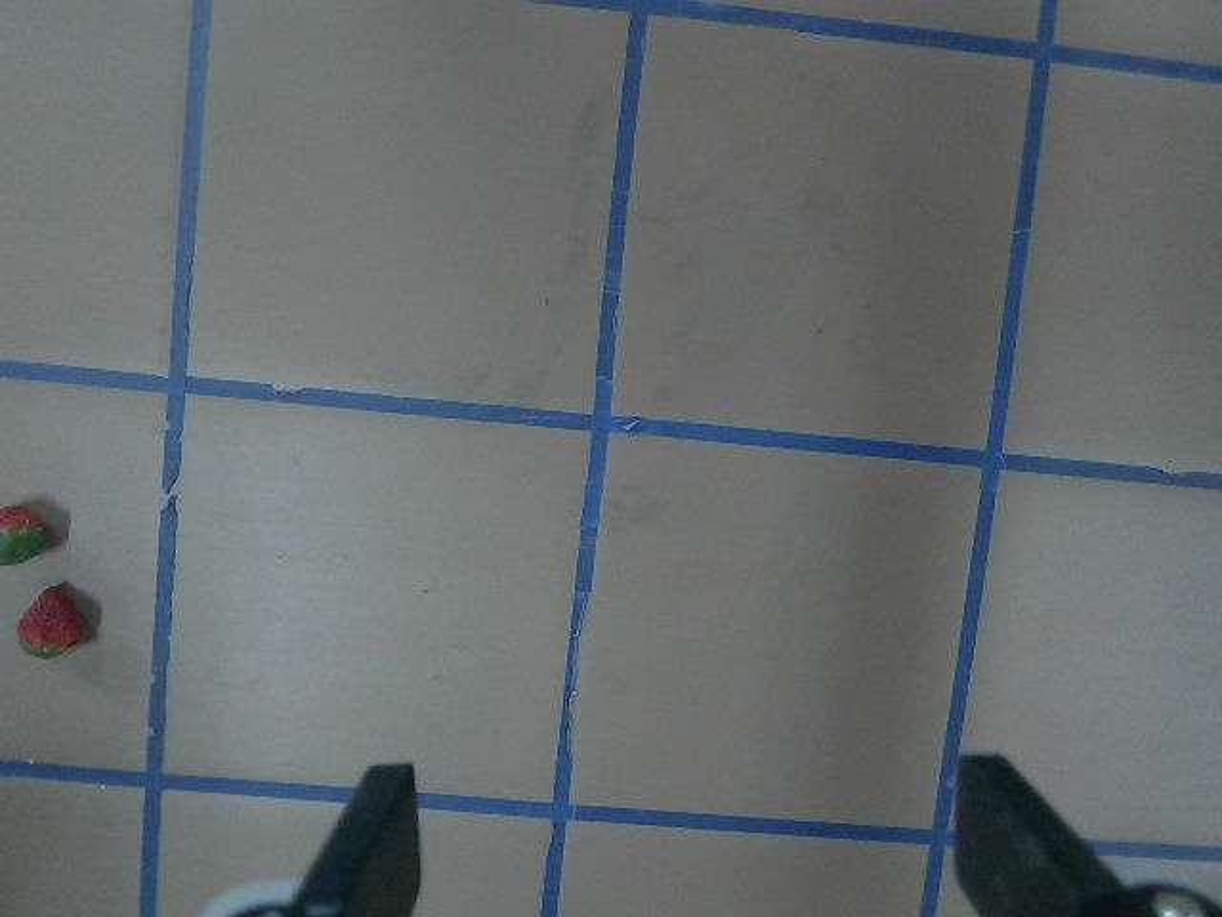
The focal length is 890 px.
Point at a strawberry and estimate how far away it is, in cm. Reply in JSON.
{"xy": [52, 625], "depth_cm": 49.9}
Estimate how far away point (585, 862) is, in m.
0.547
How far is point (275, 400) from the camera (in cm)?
51.1
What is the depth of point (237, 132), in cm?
49.6
